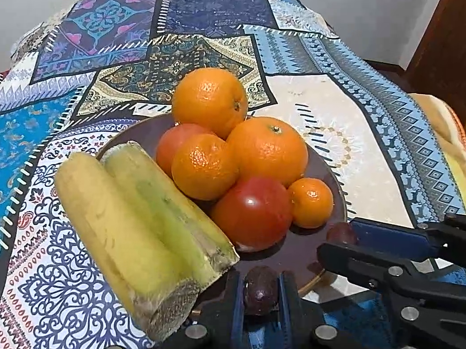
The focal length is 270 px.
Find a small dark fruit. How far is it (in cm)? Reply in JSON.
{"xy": [261, 293], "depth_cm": 11.9}
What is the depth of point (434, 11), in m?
1.334
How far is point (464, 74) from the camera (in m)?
1.345
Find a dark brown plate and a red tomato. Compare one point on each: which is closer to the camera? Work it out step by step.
Dark brown plate: at (295, 255), depth ≈ 17.4 cm
Red tomato: at (253, 213), depth ≈ 14.8 cm
Depths: 14.8 < 17.4
Answer: red tomato
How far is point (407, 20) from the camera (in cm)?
146.8
